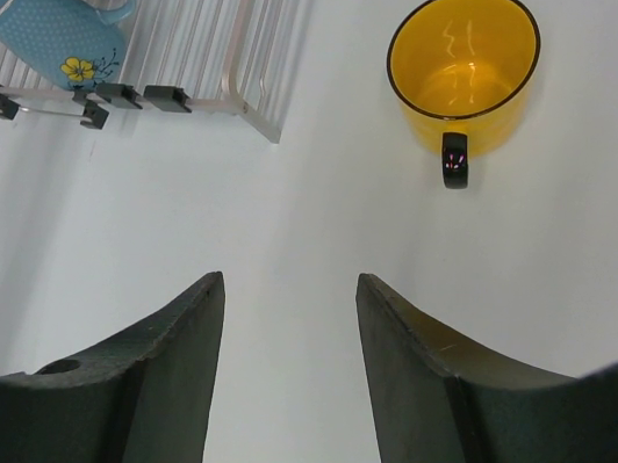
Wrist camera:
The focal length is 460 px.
1. Estimate depth: the yellow mug near (464, 60).
around 34.0 cm
2. Distance, the spot at pixel (601, 74) to the yellow mug near (464, 60)?
around 9.2 cm
3. what's the real distance the spot at pixel (265, 402) to the spot at pixel (8, 313)
around 32.1 cm
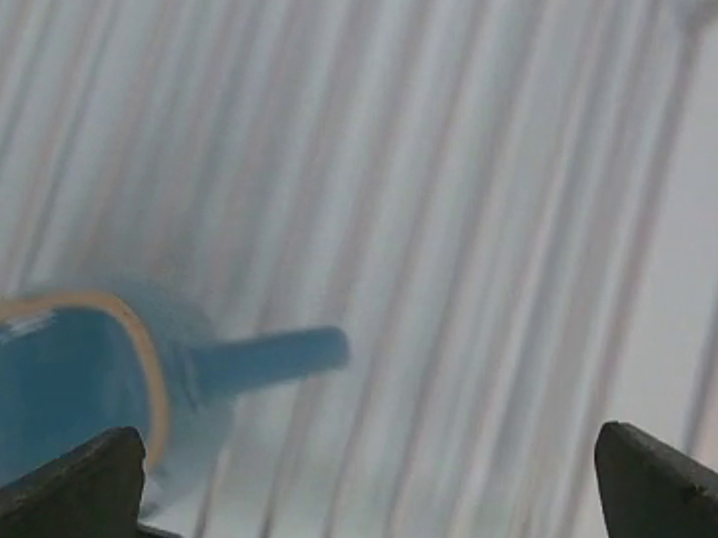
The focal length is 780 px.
4. Estimate depth: the light blue handled mug near (62, 389).
around 18.1 cm
5. Distance, the spot at pixel (367, 174) to the light blue handled mug near (62, 389)?
around 19.7 cm
6. what's the real distance the spot at pixel (597, 319) to the spot at pixel (38, 264)
around 24.6 cm
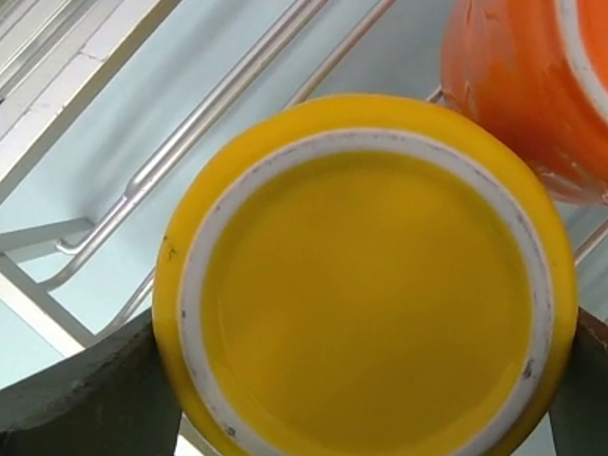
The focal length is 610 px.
7. Estimate depth: the yellow cup near (362, 306).
around 11.6 cm
8. Distance, the spot at pixel (300, 287) to the yellow cup near (362, 306)?
around 1.2 cm
9. what's the real distance the spot at pixel (207, 251) to the spot at pixel (447, 182)
around 4.6 cm
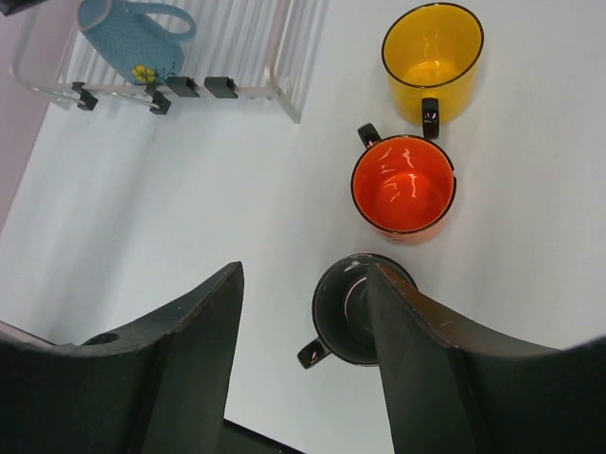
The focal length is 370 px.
10. Estimate depth: the dish rack near (243, 38).
around 50.7 cm
11. Distance, the spot at pixel (490, 45) to the spot at pixel (379, 150)?
around 19.6 cm
12. what's the real distance the dish rack near (243, 38) to the spot at pixel (324, 360)
around 43.2 cm
